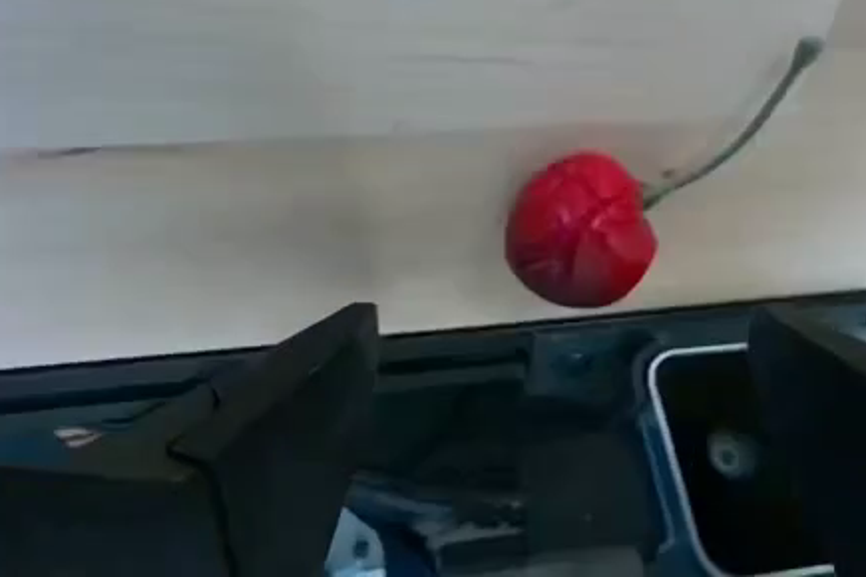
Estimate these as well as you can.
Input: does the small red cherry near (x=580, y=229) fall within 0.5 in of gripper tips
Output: No.
